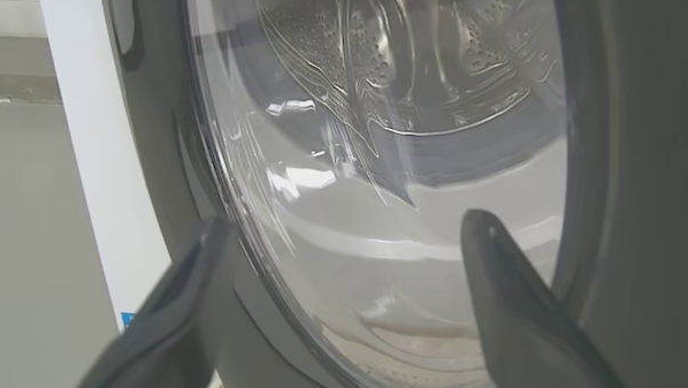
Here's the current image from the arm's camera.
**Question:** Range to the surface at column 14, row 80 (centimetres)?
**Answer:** 122.5 cm

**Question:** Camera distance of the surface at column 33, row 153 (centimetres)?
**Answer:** 105.5 cm

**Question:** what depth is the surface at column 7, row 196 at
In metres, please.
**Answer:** 0.955 m

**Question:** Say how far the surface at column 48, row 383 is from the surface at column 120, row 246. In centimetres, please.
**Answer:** 24.0 cm

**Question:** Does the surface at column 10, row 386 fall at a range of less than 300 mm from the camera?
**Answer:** No

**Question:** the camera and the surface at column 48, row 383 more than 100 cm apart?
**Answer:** No

